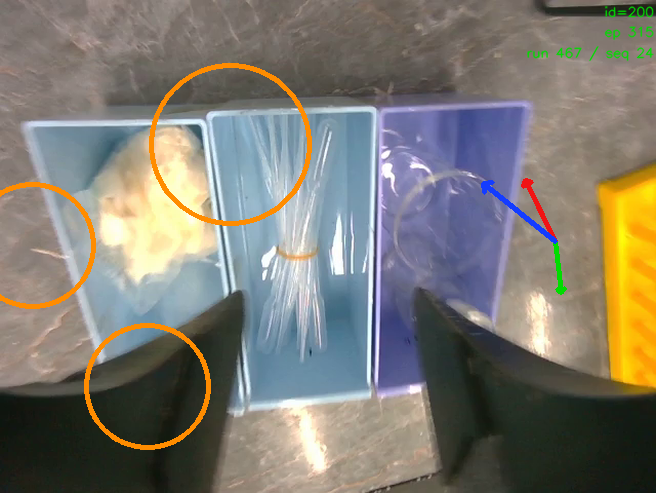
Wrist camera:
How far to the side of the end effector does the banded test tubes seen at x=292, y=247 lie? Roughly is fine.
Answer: 2 cm to the left
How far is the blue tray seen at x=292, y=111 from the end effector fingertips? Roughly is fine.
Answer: 8 cm
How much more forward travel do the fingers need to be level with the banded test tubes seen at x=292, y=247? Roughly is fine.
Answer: 7 cm
